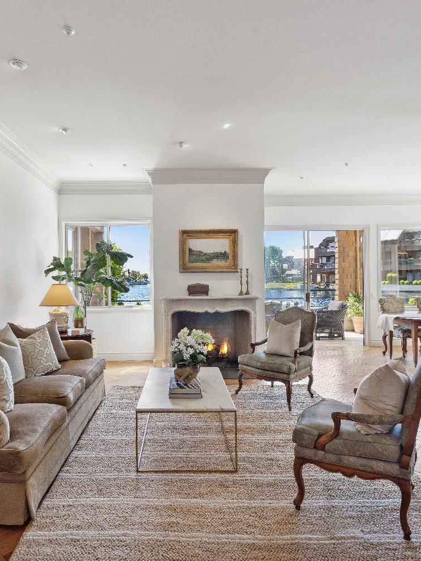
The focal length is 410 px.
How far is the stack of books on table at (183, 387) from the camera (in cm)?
313.1
